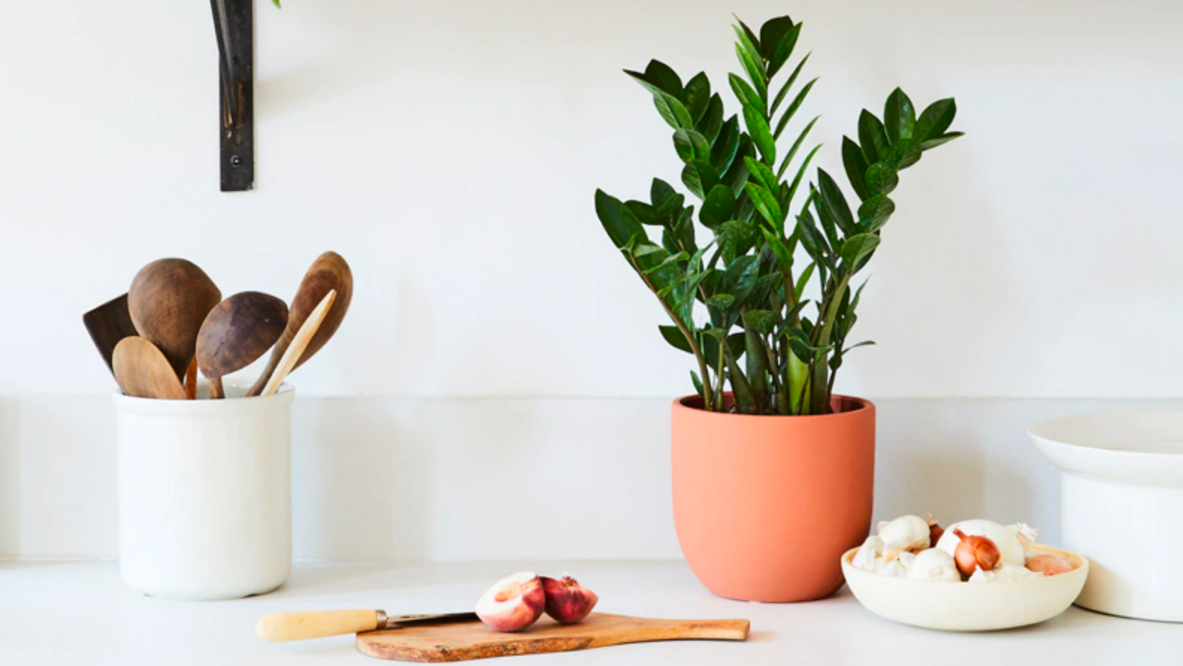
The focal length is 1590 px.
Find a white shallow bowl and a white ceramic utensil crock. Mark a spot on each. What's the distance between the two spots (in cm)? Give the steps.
White shallow bowl: at (968, 596), depth ≈ 111.0 cm
White ceramic utensil crock: at (205, 495), depth ≈ 120.1 cm
Gap across the image ≈ 55.8 cm
Depth gap = 120.1 − 111.0 = 9.1 cm
Total distance = √(gap across the image² + depth gap²) = √(55.8² + 9.1²) = 56.5 cm
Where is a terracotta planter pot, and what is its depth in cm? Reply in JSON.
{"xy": [772, 498], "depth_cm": 118.0}
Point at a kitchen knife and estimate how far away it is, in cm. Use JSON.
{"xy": [341, 623], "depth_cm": 110.7}
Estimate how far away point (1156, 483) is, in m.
1.136
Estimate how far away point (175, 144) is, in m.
1.359
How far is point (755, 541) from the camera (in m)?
1.189
